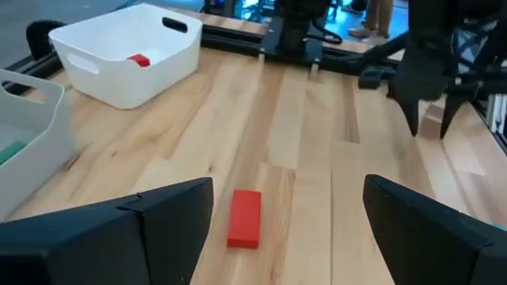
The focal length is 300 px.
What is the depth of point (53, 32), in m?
0.409
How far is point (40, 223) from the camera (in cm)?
5.1
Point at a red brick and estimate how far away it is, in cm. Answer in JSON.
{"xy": [244, 217], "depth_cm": 30.3}
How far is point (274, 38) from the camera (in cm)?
63.0
